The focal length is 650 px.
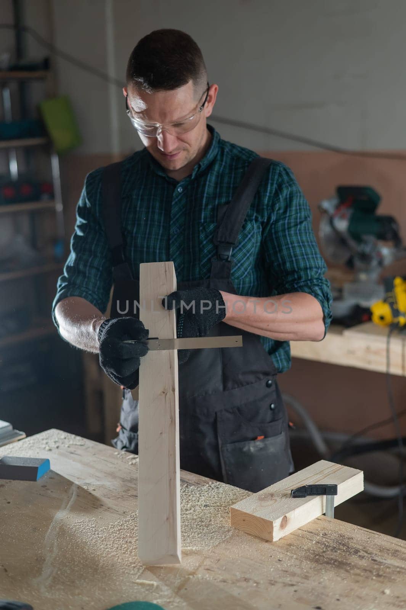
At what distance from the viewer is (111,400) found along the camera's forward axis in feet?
10.9

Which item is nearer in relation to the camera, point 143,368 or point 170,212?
point 143,368

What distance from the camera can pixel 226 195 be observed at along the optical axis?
154 cm

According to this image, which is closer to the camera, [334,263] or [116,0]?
[334,263]

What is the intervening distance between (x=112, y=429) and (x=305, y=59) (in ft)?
6.74

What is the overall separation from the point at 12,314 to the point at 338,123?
2375 mm

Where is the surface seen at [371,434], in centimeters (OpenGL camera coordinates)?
(81, -63, -313)

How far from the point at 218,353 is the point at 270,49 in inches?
81.7

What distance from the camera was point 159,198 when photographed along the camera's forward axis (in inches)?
62.8

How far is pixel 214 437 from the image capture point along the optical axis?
1496 mm

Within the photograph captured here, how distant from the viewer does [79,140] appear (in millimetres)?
4012

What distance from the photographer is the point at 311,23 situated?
2.93 metres

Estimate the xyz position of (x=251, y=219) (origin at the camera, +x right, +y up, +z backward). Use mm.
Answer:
(111, 198, -1502)

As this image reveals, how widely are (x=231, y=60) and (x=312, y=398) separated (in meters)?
1.76

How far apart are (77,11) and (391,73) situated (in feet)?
6.63

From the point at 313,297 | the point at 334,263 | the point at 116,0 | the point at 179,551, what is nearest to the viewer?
the point at 179,551

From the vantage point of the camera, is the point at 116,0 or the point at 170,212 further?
the point at 116,0

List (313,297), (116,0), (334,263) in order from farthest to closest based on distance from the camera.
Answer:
(116,0) → (334,263) → (313,297)

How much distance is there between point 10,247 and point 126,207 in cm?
280

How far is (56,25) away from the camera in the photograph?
3980mm

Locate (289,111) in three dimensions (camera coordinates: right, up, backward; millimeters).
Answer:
(411, 917, -3076)

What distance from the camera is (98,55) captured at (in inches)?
149

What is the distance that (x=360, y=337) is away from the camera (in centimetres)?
240
